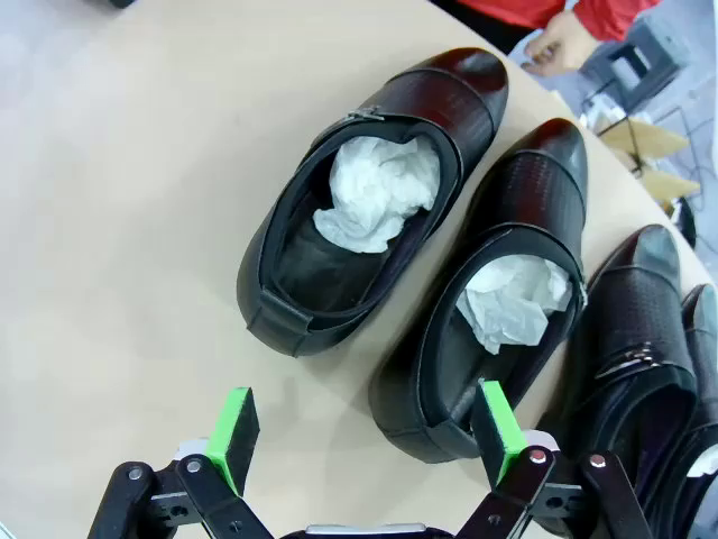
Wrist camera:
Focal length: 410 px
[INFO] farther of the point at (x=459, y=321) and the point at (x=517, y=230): the point at (x=459, y=321)
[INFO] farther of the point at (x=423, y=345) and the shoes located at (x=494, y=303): the shoes located at (x=494, y=303)
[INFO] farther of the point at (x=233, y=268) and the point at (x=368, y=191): the point at (x=233, y=268)
